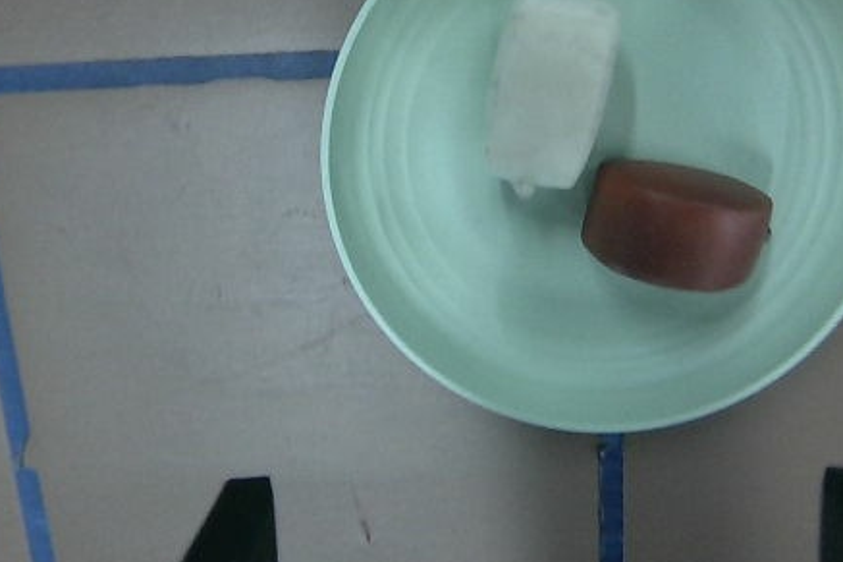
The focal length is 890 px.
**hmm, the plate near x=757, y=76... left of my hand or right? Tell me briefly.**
To bring the tool in line with the plate near x=757, y=76, nudge it right.

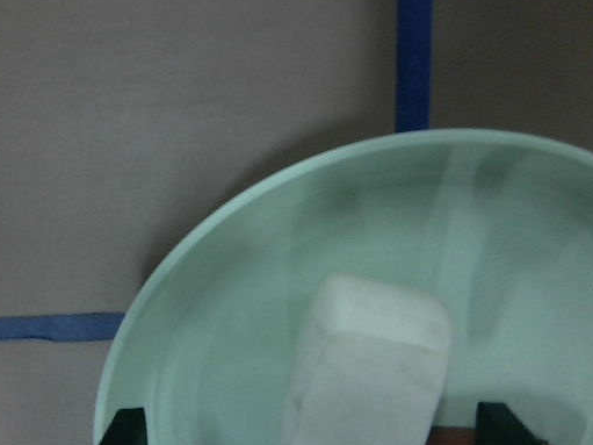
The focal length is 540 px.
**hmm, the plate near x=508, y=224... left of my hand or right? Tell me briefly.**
To bring the tool in line with the plate near x=508, y=224, nudge it right.

